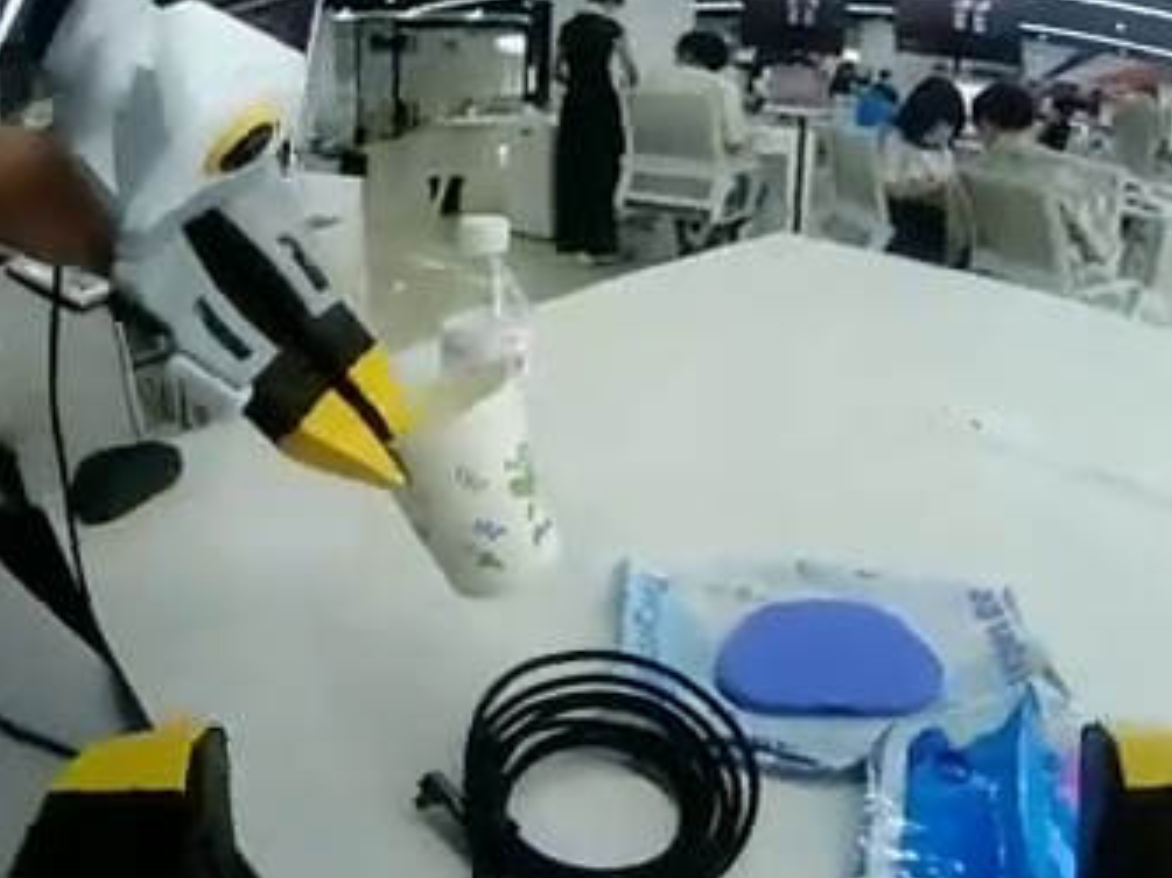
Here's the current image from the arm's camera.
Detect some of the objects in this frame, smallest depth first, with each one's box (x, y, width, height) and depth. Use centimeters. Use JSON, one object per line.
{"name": "white paper cup", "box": [399, 381, 161, 217], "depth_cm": 27.7}
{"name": "blue oval sponge", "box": [717, 598, 228, 119], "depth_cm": 33.9}
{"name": "clear blue plastic package", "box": [616, 560, 434, 217], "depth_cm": 36.7}
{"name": "clear plastic bottle", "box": [441, 213, 94, 165], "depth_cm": 44.6}
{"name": "white office chair", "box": [973, 147, 157, 129], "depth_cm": 186.7}
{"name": "gray mesh chair", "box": [962, 171, 116, 123], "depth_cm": 199.2}
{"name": "white office chair", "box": [812, 126, 80, 126], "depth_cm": 270.2}
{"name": "white office chair", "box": [619, 91, 144, 161], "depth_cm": 299.3}

